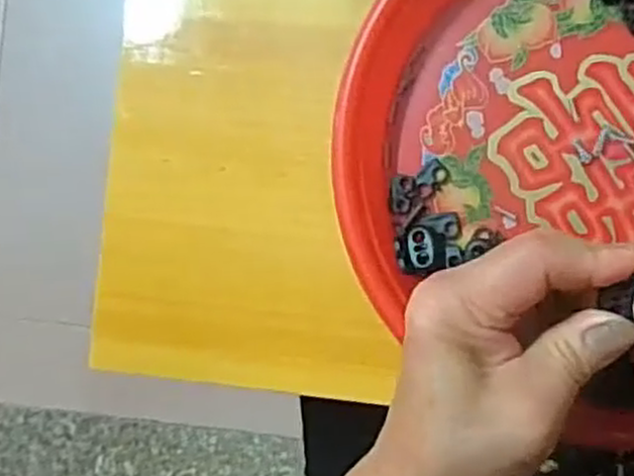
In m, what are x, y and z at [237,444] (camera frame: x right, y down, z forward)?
(-0.086, 0.240, 0.932)

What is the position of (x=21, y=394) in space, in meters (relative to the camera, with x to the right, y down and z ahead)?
(-0.370, 0.200, 1.079)

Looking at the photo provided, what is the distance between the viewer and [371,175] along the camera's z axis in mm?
337

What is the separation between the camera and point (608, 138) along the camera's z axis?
318 mm

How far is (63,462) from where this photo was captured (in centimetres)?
98.9

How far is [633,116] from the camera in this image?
0.316m

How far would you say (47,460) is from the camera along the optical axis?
994 millimetres

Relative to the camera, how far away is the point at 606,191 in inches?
12.58

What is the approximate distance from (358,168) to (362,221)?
2.3 centimetres

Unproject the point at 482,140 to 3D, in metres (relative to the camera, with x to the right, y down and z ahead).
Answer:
(0.075, -0.044, 0.336)

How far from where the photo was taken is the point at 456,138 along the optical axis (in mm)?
339

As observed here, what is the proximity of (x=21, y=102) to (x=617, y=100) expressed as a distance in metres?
0.901

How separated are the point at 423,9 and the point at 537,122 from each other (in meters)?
0.071

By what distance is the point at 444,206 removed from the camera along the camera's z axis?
0.341 m

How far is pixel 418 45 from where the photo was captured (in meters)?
0.337

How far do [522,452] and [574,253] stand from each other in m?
0.067

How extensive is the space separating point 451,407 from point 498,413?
1.5cm
